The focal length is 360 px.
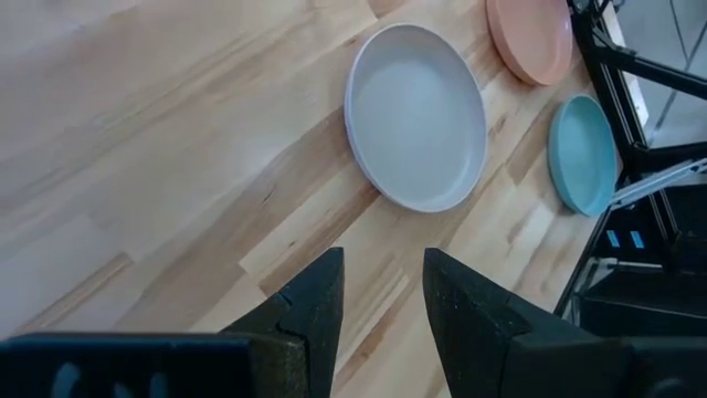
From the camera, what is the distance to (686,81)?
532 millimetres

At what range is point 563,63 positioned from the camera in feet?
1.744

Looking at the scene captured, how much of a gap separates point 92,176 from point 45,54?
0.245 ft

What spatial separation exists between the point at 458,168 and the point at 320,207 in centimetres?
18.0

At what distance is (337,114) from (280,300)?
268mm

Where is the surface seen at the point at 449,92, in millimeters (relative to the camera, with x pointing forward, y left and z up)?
(403, -105, 124)

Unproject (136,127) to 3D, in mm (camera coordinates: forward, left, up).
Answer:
(233, 144, 49)

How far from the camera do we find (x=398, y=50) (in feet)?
1.191

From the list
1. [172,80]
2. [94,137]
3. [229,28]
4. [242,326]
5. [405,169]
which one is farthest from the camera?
[405,169]

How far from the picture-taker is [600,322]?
2.103m

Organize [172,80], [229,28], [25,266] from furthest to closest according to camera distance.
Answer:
[229,28], [172,80], [25,266]

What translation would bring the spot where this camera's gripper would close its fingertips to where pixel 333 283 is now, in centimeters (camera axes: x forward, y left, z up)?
(-3.0, 1.5, 0.1)

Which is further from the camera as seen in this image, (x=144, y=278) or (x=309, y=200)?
(x=309, y=200)

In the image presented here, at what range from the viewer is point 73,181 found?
213 mm

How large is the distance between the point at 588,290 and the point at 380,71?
2.438 meters

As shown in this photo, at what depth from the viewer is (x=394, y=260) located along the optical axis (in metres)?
0.348

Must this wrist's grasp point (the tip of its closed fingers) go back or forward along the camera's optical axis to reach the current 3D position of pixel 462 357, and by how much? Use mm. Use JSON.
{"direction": "back", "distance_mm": 32}

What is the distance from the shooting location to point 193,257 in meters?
0.248

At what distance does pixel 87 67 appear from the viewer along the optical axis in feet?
0.721

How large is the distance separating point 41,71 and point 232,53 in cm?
11.6

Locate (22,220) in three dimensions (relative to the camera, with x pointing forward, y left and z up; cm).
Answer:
(20.0, 18.8, -1.0)

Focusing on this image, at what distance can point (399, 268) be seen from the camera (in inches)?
13.79

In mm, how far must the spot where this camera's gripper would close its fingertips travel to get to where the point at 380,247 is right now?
231

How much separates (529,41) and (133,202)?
530 mm

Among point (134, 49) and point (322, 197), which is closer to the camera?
point (134, 49)

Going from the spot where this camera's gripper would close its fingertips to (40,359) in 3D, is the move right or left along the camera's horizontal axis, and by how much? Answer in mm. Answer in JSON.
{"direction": "left", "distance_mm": 40}

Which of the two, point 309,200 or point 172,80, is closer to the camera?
point 172,80
